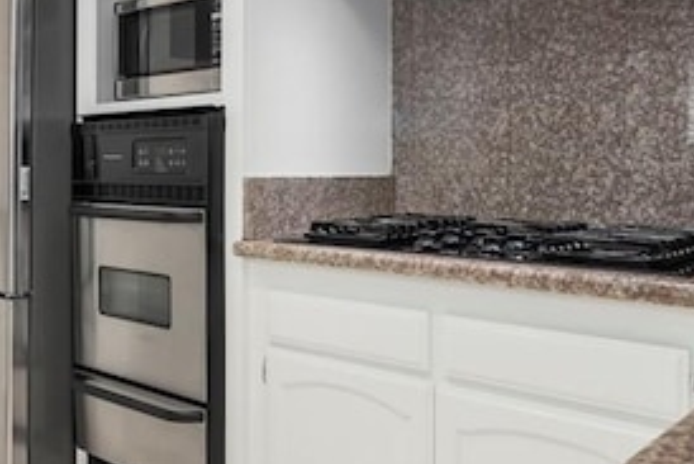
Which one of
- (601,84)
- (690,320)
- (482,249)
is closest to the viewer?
(690,320)

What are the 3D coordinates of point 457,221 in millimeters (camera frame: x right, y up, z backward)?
(292, 33, -2289)

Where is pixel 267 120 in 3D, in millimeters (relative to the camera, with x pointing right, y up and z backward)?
(-213, 295, -2152)

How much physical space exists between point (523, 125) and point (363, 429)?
0.96 meters

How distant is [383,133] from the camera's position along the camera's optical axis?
2.54 metres

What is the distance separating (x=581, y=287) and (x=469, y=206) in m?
0.93

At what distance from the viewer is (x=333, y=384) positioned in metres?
1.94

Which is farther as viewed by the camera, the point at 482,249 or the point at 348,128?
the point at 348,128

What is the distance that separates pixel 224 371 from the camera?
216cm

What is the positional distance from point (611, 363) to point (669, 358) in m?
0.10

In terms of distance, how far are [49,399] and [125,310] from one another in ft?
1.32

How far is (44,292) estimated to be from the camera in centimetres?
247

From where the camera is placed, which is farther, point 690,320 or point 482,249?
point 482,249

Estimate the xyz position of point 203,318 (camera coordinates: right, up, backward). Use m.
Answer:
(-0.38, -0.22, -2.15)

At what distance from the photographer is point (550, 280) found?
1551 millimetres

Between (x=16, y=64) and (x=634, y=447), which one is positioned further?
(x=16, y=64)

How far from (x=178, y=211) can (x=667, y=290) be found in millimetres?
1246

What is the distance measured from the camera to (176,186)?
2.20 meters

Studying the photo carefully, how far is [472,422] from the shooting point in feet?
5.60

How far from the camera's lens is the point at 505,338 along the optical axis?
5.39 ft

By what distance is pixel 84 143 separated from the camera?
2.49m

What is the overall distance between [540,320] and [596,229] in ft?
1.43

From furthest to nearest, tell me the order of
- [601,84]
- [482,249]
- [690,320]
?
[601,84] > [482,249] > [690,320]
